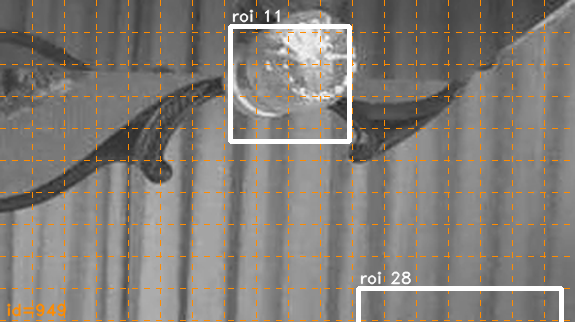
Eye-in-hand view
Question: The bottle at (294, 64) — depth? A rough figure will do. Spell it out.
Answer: Forty-seven centimetres.

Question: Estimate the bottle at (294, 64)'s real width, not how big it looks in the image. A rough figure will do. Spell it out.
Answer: Six centimetres.

